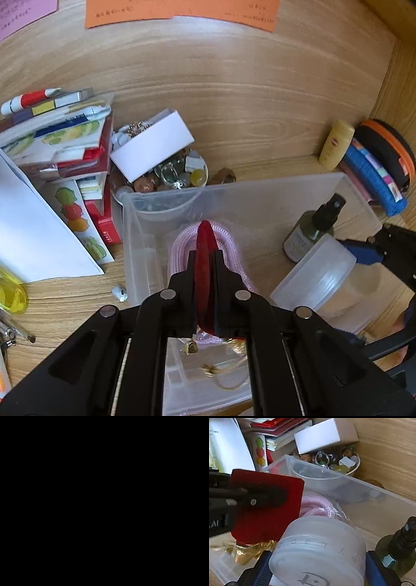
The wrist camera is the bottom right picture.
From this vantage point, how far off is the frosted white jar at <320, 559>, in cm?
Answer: 7.8 centimetres, roughly.
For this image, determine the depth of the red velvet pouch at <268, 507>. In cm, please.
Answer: Depth: 13.9 centimetres.
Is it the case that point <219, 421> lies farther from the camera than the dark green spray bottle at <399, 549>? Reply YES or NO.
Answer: YES
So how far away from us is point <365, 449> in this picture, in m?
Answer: Approximately 0.256 metres.
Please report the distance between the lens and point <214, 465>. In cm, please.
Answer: It's 29.6 centimetres away.
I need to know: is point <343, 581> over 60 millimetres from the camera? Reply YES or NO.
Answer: YES
